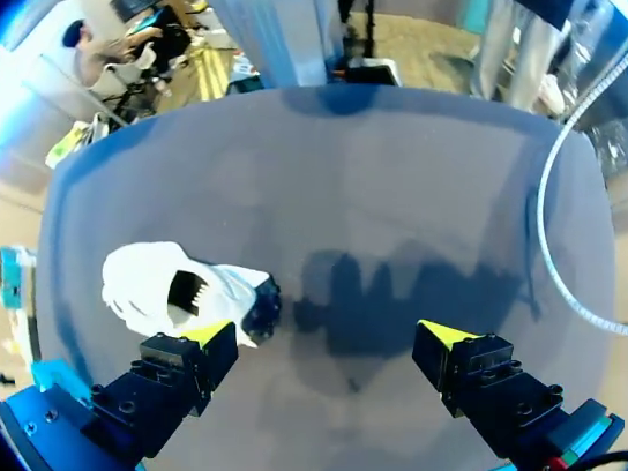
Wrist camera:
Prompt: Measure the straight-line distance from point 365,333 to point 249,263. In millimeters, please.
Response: 164 mm

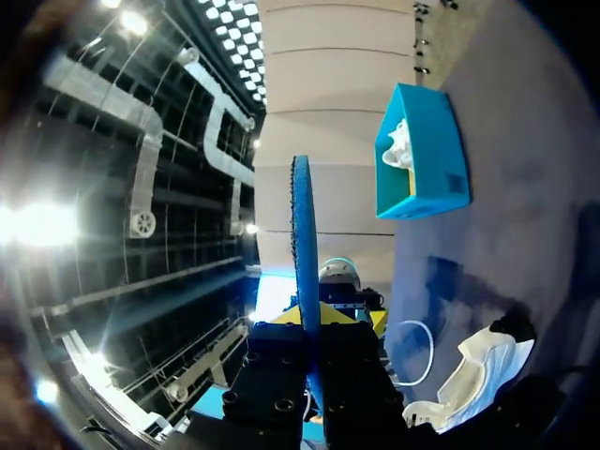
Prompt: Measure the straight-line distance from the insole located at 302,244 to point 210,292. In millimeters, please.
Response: 5693 mm

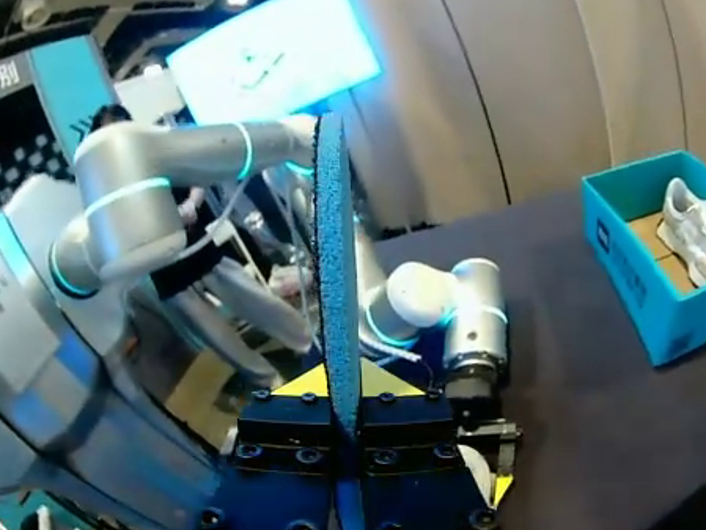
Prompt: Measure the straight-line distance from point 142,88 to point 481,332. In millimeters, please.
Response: 3712 mm

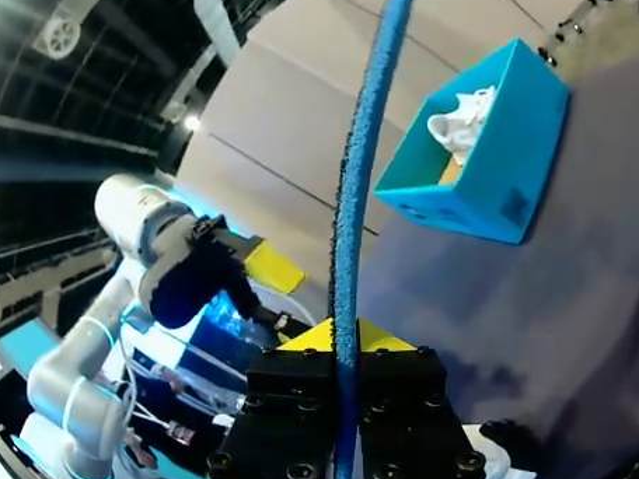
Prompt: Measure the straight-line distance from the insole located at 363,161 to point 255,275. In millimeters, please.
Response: 152 mm

